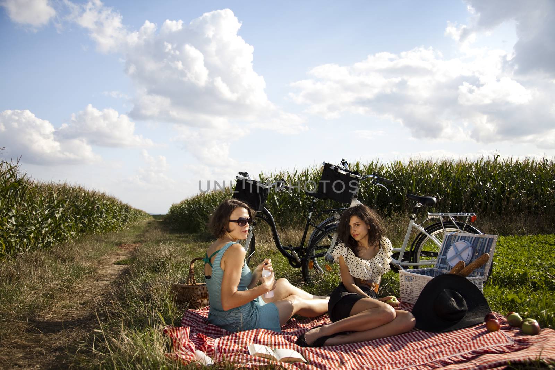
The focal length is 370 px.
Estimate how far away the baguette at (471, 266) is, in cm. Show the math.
Edges: (458, 275), (489, 254)
Real size ~ 35.1 cm
Size in pixels = sqrt((489 - 458)**2 + (275 - 254)**2) = 37 px
Distance from the camera = focal length * real size / size in pixels = 370 * 35.1 / 37 = 351.0 cm
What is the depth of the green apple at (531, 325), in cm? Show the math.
Edges: (520, 327), (540, 327)
Real size ~ 14.9 cm
Size in pixels = 540 - 520 = 20 px
Distance from the camera = focal length * real size / size in pixels = 370 * 14.9 / 20 = 275.6 cm
